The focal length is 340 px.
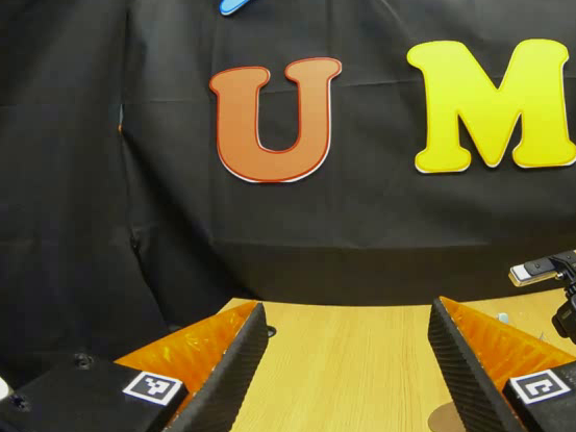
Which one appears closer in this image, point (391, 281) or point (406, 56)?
point (406, 56)

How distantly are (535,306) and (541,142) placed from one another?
1.294ft

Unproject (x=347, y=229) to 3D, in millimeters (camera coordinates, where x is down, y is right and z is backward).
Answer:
(33, 121, -675)

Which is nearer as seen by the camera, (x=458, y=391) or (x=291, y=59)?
(x=458, y=391)

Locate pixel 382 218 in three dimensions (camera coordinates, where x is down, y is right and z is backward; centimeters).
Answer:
(0.7, 18.7, -64.3)

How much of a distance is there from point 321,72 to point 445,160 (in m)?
0.32

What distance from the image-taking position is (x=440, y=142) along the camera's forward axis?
22.02 inches

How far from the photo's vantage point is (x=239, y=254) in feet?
2.57

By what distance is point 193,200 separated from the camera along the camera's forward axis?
0.79 metres

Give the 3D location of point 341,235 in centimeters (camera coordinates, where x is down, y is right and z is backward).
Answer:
(4.8, 10.9, -68.4)

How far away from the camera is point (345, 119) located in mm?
616

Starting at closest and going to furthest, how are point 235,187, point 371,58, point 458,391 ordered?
point 458,391
point 371,58
point 235,187

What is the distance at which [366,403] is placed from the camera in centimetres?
40.4

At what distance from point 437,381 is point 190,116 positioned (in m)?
0.78

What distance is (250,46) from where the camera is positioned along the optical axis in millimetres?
652

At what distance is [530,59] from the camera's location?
444 millimetres

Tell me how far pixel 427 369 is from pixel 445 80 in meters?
0.58

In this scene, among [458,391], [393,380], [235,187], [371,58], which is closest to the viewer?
[458,391]

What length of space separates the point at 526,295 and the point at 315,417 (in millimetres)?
548

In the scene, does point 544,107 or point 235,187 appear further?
point 235,187

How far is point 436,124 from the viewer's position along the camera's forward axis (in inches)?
21.69

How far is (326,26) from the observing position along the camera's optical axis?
0.58 m

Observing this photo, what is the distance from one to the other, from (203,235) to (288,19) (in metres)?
0.60
